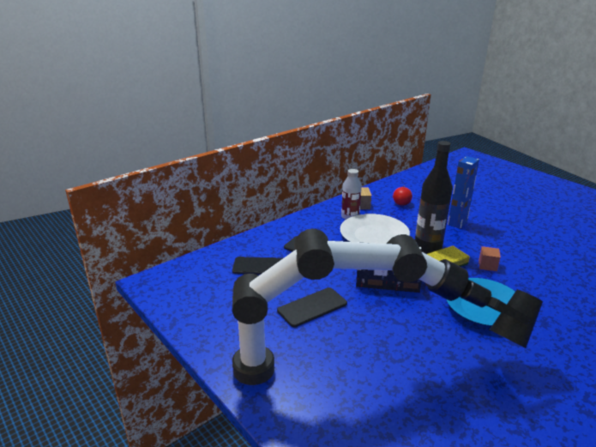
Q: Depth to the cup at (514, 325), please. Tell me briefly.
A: Estimated at 0.94m.
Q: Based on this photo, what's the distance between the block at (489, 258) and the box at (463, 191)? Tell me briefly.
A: 0.23m or so.
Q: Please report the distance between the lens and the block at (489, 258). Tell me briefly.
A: I'd estimate 1.28m.
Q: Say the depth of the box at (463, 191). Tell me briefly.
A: I'd say 1.42m.
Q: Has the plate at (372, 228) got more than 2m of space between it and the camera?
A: No
